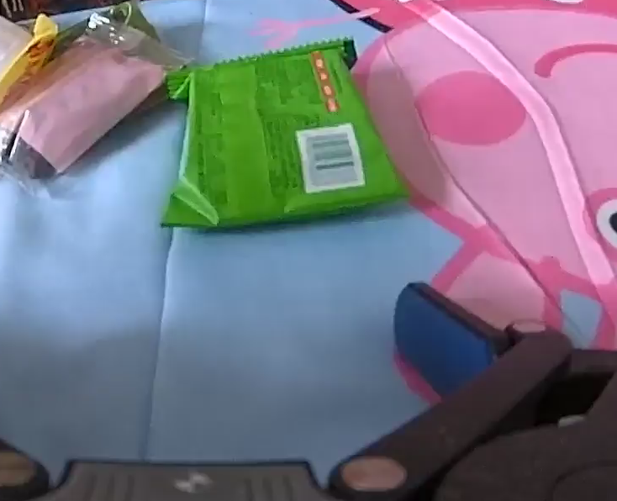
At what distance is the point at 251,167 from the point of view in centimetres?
17.7

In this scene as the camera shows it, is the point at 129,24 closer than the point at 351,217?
No

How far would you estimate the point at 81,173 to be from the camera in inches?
7.99

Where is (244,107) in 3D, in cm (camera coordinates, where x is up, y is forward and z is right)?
(4.5, 19.3, -2.0)

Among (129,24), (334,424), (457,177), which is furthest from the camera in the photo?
(129,24)

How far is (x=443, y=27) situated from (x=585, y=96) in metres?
0.07

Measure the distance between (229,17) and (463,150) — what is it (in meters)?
0.15

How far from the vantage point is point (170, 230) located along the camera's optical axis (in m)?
0.18

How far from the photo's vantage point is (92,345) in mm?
155

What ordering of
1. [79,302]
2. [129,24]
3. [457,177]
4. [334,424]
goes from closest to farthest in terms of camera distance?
1. [334,424]
2. [79,302]
3. [457,177]
4. [129,24]

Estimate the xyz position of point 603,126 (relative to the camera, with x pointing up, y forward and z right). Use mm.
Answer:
(39, 205, 108)

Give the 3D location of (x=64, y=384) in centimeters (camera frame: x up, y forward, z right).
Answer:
(-3.5, 14.7, -5.9)

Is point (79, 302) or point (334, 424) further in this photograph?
point (79, 302)

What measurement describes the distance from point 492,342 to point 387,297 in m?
0.07

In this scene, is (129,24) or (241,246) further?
(129,24)

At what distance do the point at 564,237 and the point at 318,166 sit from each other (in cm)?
7.6

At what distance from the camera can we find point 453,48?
0.817ft

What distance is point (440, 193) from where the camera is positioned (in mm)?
188

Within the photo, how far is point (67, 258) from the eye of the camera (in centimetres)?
17.6

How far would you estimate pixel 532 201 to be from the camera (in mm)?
184

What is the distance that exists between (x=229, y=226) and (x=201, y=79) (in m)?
0.06

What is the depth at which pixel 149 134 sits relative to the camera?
217 mm
